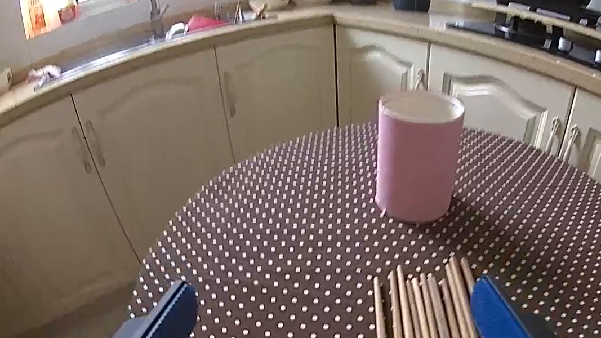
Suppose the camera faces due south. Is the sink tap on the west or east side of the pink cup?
east
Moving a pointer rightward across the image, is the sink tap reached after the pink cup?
no
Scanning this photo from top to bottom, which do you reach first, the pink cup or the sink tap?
the sink tap
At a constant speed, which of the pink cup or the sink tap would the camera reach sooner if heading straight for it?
the pink cup
